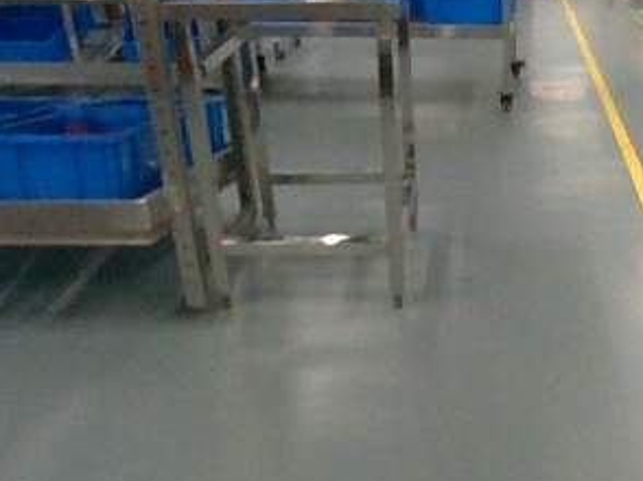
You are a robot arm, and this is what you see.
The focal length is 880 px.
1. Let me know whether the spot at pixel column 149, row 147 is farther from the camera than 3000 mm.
no
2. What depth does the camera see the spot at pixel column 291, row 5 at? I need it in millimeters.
The depth is 2109 mm.
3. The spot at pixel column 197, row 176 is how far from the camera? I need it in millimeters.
2331 mm or so.
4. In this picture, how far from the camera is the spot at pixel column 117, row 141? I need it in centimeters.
Approximately 219.6 cm.
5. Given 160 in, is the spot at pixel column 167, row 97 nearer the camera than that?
yes
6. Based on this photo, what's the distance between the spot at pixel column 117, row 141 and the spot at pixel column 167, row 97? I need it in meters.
~0.156 m
